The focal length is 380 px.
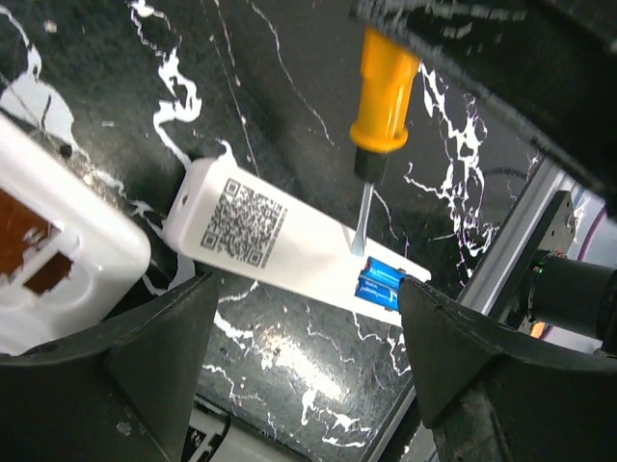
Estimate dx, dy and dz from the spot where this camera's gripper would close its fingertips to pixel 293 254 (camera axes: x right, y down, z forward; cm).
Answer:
(-0.5, -1.1, 0.3)

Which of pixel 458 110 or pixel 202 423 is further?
pixel 458 110

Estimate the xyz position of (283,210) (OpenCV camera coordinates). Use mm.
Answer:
(-10, -9, 145)

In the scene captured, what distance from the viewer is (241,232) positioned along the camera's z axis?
0.134 meters

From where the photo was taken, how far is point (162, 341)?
9.4 centimetres

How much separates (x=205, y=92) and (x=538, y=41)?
0.347ft

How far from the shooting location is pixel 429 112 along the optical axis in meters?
0.224

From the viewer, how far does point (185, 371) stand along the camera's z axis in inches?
4.45

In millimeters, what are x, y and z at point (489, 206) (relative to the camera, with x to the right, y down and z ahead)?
(140, -22, 292)

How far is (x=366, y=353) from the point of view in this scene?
0.227m

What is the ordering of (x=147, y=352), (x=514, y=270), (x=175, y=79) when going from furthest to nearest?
(x=514, y=270), (x=175, y=79), (x=147, y=352)

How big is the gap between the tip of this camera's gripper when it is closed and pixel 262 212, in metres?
0.033

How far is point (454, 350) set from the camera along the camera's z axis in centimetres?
9.2

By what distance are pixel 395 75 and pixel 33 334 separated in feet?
0.406

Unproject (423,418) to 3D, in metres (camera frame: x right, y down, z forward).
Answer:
(0.035, 0.057, 0.116)

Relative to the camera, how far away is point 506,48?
0.089m

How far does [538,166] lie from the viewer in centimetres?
33.8

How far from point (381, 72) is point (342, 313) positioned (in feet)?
0.440

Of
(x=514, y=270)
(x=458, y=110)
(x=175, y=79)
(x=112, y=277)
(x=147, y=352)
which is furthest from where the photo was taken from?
(x=514, y=270)

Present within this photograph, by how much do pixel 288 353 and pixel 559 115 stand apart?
149mm

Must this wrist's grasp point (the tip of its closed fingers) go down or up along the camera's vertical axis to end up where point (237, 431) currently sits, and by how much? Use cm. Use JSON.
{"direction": "down", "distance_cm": 6.6}

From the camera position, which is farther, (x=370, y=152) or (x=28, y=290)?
(x=370, y=152)

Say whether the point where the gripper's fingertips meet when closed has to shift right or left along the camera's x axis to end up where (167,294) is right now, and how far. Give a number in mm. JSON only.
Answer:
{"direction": "left", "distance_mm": 42}

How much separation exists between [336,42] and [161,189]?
10.5 cm

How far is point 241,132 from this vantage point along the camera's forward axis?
15.0 centimetres

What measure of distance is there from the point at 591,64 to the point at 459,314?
6.7cm

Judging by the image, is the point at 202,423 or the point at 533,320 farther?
the point at 533,320
